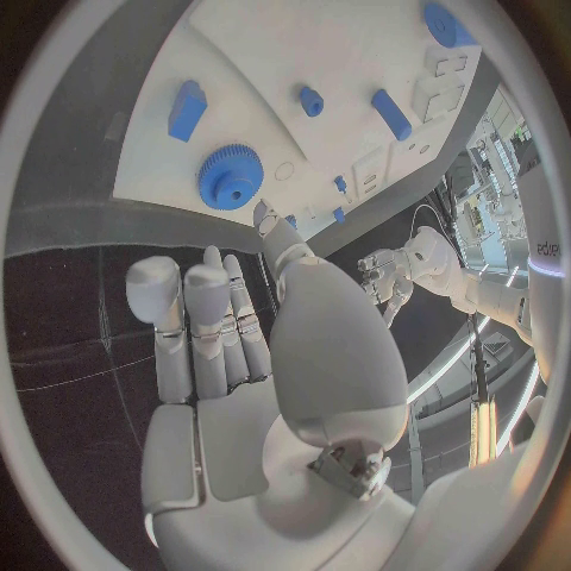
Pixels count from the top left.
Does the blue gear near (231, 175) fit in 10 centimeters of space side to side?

Yes.

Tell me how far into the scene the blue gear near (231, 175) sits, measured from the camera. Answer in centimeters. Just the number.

11.5

